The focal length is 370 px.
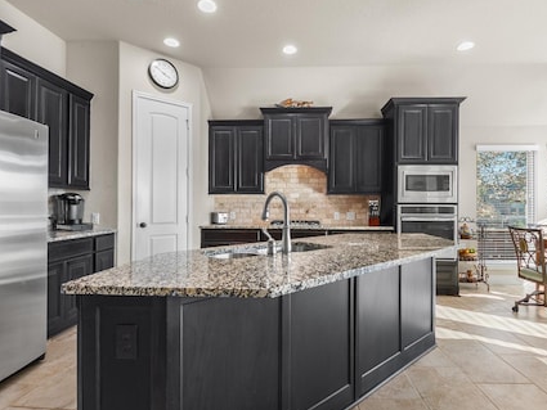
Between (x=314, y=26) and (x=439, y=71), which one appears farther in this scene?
(x=439, y=71)

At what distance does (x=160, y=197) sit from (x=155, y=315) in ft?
11.2

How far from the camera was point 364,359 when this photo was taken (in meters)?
2.28

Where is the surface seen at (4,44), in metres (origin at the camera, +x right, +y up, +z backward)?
(-2.48, 1.49, -3.53)

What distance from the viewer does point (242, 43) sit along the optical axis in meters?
4.36

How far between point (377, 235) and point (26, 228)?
281 cm

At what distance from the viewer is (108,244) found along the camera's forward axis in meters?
4.04

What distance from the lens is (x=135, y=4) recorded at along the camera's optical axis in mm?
3504

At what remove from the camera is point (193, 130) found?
5046mm

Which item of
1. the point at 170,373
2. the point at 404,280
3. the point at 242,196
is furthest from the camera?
the point at 242,196

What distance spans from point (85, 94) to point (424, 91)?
451 cm

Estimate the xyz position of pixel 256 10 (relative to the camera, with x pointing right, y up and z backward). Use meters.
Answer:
(-0.16, 1.88, -3.59)

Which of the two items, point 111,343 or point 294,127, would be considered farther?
point 294,127

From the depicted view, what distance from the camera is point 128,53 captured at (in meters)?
4.39

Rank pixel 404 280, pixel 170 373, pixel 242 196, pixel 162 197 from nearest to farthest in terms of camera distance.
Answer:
pixel 170 373, pixel 404 280, pixel 162 197, pixel 242 196

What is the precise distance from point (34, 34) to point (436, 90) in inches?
201

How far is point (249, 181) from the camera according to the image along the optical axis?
218 inches

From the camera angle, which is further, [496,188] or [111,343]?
[496,188]

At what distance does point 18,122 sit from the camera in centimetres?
259

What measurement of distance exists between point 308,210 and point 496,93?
3276mm

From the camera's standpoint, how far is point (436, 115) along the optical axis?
4.92 metres

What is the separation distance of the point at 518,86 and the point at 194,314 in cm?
583

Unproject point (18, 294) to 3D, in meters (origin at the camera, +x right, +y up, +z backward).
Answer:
(-1.71, -0.60, -2.60)
